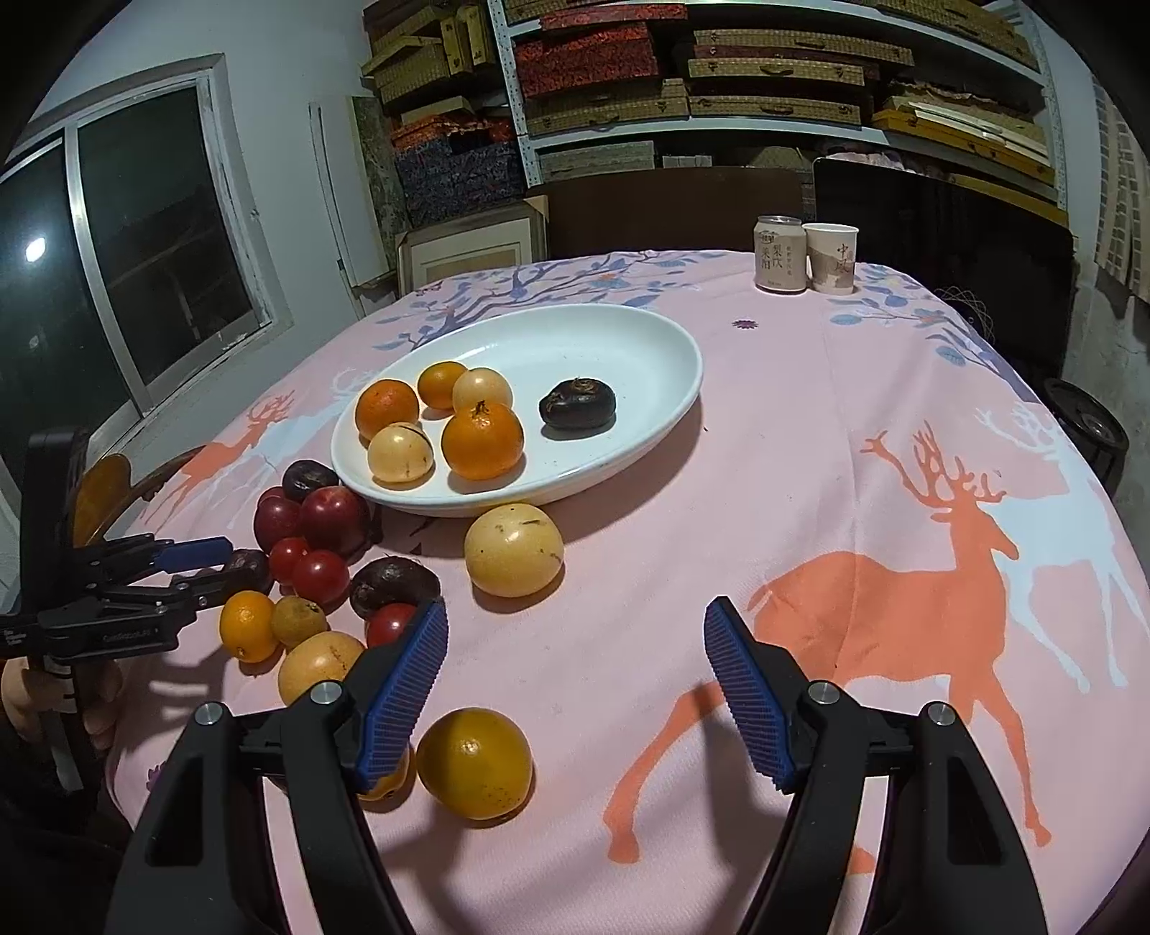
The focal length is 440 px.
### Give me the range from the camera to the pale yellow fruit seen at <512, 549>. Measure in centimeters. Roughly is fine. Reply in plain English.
The depth of the pale yellow fruit seen at <512, 549> is 18 cm.

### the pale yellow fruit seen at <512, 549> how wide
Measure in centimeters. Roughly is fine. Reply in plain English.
A gripper closing on the pale yellow fruit seen at <512, 549> needs an opening of about 4 cm.

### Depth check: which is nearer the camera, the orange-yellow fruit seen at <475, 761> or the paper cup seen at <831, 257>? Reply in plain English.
Depth-wise, of the orange-yellow fruit seen at <475, 761> and the paper cup seen at <831, 257>, the nearer is the orange-yellow fruit.

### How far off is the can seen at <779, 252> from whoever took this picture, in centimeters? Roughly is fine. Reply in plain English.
In this image, the depth of the can seen at <779, 252> is roughly 42 cm.

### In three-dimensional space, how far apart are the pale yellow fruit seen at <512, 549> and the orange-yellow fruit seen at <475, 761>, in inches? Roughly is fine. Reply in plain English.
The distance of the pale yellow fruit seen at <512, 549> from the orange-yellow fruit seen at <475, 761> is about 3 in.

